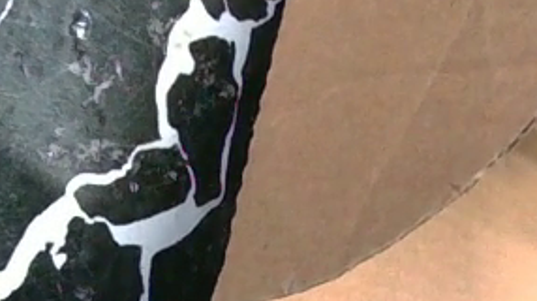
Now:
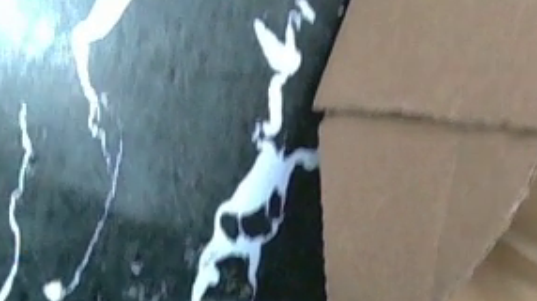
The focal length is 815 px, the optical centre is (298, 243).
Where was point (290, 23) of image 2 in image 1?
out of view
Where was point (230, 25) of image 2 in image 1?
out of view
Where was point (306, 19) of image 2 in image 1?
out of view
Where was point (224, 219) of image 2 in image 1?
out of view
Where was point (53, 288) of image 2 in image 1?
out of view
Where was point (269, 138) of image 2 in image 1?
out of view
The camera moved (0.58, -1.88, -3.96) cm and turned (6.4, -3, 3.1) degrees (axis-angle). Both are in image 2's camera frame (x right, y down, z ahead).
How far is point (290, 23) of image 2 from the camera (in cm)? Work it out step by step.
Same point in image 1: out of view, so can't triangulate
Depth ≈ 16.5 cm
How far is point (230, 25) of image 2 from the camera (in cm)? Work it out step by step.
Same point in image 1: out of view, so can't triangulate
Depth ≈ 15.5 cm
